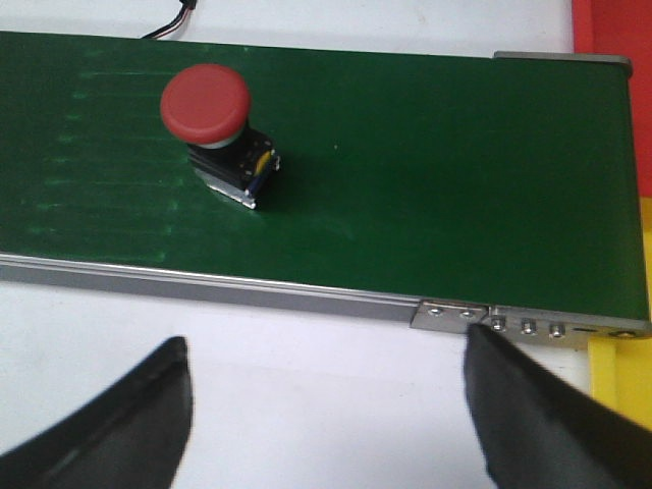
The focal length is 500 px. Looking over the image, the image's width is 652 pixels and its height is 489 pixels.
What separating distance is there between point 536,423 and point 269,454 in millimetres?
237

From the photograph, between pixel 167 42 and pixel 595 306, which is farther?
pixel 167 42

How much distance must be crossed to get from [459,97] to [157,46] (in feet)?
0.617

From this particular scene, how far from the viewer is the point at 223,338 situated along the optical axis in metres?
0.319

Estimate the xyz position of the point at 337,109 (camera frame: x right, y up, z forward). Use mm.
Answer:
(9, 72, 293)

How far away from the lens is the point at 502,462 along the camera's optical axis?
4.04 inches

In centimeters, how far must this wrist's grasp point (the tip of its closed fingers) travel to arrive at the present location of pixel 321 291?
14.3

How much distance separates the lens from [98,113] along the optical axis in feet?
0.992

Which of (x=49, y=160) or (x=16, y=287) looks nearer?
(x=49, y=160)

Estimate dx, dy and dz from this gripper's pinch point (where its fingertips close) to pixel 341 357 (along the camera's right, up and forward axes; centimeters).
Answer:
(0.9, -4.5, 19.4)

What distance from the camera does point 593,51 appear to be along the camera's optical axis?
341 mm

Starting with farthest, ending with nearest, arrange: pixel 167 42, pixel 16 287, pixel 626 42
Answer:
pixel 626 42 → pixel 16 287 → pixel 167 42

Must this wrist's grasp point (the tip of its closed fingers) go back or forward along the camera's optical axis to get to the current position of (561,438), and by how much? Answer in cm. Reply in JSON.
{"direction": "back", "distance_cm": 3.8}

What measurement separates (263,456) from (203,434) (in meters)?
0.039

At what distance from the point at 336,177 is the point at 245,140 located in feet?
0.214

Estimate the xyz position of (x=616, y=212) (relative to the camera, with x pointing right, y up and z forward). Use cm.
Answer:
(15.3, 1.1, 26.3)

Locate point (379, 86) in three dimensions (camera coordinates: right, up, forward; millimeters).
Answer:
(33, 86, 296)

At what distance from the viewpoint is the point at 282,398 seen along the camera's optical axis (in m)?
0.304

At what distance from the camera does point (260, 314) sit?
324 mm

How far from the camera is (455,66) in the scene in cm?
29.7

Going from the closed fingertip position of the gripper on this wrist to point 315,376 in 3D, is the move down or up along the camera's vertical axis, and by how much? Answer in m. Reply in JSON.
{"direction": "down", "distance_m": 0.056}

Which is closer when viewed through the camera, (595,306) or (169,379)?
(169,379)

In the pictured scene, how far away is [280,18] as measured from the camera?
16.03 inches

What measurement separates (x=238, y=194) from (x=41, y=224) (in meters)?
0.115

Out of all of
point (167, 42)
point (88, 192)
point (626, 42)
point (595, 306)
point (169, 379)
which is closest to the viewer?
point (169, 379)

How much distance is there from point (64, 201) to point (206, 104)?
133mm

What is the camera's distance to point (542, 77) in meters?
0.291
